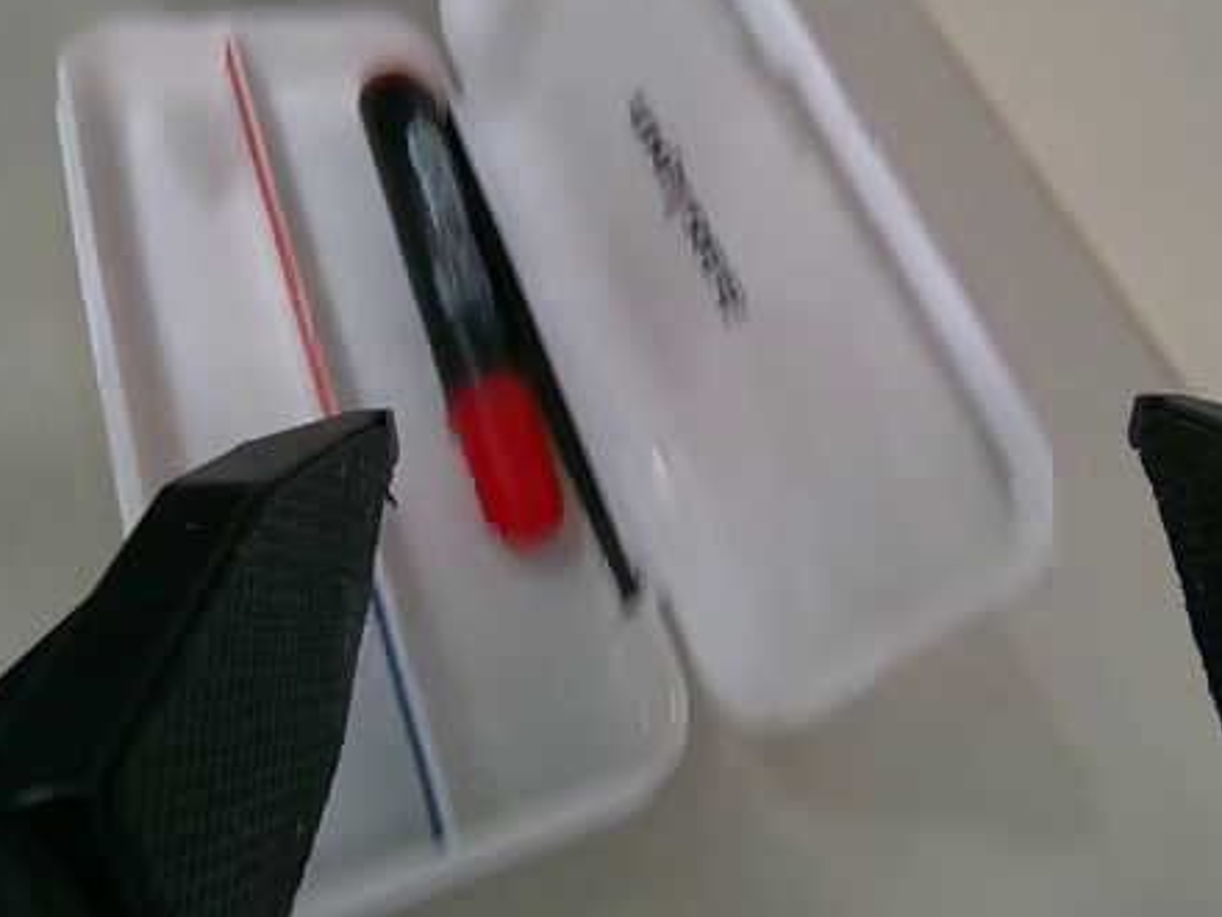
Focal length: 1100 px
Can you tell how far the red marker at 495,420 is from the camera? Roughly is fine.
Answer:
23 centimeters
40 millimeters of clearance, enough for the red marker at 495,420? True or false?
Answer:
true
